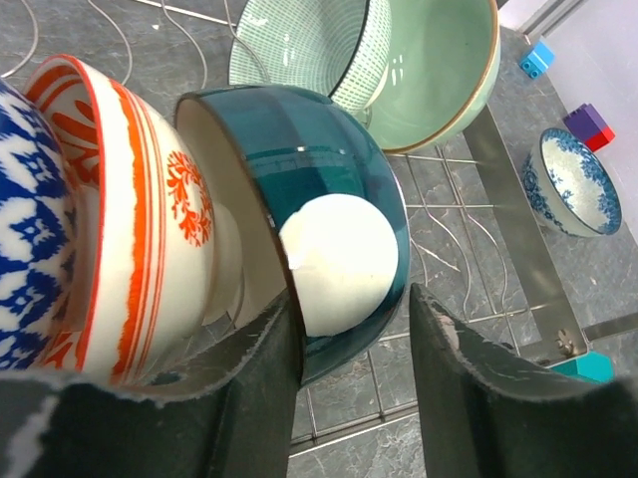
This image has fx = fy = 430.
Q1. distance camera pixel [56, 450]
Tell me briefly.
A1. It's roughly 1.3 inches from the lens.

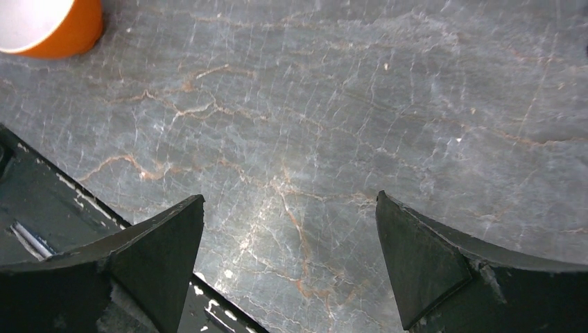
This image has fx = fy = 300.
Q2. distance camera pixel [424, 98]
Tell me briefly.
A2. It's roughly 9.0 inches from the lens.

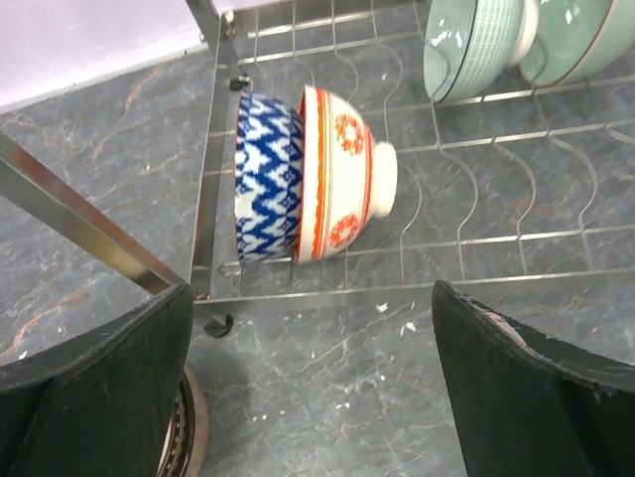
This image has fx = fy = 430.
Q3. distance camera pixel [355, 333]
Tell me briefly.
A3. It's roughly 12.6 inches from the lens.

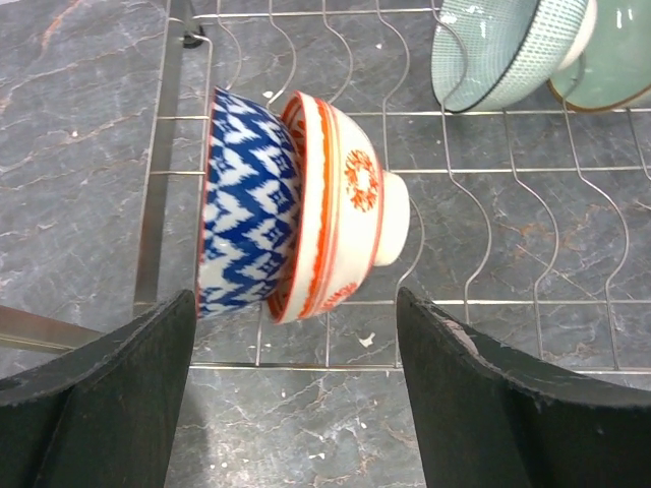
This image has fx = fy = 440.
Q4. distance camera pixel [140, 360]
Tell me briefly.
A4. It's roughly 3.7 inches from the lens.

